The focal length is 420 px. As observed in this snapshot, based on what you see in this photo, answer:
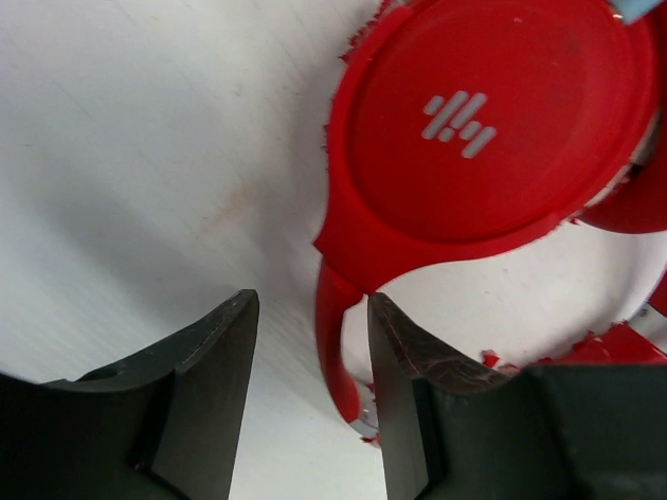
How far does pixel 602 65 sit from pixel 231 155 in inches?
4.48

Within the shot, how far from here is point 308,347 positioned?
17.6 centimetres

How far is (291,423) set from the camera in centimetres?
18.6

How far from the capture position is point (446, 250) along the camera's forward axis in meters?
0.129

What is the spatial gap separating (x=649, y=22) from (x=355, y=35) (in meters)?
0.083

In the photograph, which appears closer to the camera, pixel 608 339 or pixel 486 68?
pixel 486 68

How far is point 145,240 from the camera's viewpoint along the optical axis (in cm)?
15.0

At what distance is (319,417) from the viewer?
0.616ft

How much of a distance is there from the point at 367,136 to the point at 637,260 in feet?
0.512

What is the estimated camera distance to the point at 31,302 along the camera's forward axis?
5.83 inches

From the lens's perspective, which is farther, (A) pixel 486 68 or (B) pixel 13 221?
(B) pixel 13 221

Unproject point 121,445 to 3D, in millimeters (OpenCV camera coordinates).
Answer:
(-29, 27, 56)

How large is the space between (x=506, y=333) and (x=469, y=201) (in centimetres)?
9.7

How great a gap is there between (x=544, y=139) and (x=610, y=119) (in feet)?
0.058

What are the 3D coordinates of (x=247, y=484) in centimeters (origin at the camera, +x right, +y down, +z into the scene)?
(-4.0, 10.9, 19.1)

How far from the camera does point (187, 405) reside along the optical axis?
79 mm

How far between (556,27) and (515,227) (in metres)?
0.053

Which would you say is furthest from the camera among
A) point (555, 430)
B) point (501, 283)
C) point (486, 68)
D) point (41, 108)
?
point (501, 283)

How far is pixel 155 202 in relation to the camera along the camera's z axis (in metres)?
0.146

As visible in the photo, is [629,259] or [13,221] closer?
[13,221]

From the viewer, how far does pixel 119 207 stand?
14.4 cm

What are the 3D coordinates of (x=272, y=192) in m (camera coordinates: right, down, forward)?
(-0.023, -0.021, 0.154)

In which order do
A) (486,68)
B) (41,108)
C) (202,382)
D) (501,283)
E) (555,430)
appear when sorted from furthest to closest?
(501,283)
(41,108)
(486,68)
(202,382)
(555,430)
